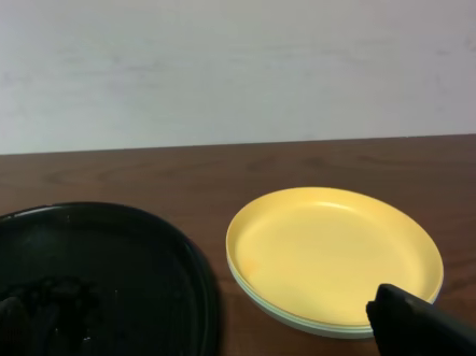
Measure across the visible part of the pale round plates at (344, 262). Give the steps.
True span ≈ 17.3 cm
Edge pixels: (227, 262), (442, 262)
Span in pixels = 442 - 227 = 215 px
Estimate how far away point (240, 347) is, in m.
0.271
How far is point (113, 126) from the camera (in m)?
0.613
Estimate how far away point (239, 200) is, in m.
0.455
